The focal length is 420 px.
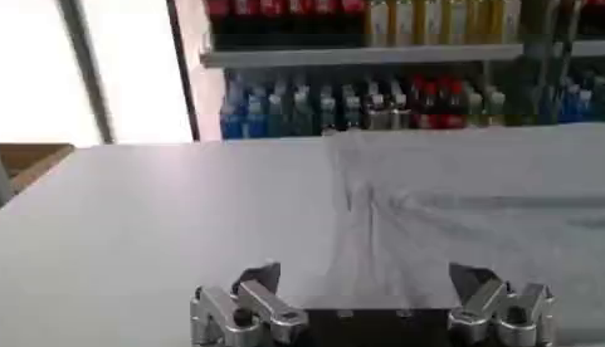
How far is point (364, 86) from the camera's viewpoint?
1340mm

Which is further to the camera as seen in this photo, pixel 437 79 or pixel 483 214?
pixel 437 79

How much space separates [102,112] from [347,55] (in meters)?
1.280

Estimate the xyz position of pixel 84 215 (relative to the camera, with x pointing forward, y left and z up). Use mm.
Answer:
(340, 169, -33)

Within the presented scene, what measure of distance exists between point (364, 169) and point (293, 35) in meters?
0.865

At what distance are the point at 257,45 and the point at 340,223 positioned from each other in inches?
37.54

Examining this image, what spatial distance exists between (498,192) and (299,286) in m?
0.183

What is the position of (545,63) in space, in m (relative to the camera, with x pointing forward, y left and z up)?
(1.023, -0.635, 0.288)

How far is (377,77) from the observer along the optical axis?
4.520 feet

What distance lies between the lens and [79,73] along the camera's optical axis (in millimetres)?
1845

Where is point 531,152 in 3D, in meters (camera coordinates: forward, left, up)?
(0.380, -0.221, 0.020)

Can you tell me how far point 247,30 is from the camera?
1157mm

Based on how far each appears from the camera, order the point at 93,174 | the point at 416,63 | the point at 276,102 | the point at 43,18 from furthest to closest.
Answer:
the point at 43,18 → the point at 416,63 → the point at 276,102 → the point at 93,174

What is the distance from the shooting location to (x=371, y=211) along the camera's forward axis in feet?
1.033

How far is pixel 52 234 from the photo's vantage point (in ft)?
1.048

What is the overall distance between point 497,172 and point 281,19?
0.909m

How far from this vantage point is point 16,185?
64.28 inches

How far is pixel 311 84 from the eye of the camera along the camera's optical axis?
1.367 metres

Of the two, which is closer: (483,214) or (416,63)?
(483,214)

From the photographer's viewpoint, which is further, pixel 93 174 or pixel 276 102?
pixel 276 102

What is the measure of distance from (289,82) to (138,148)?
3.125 ft

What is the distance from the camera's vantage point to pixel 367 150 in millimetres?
408

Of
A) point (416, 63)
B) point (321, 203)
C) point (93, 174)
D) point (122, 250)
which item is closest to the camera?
point (122, 250)
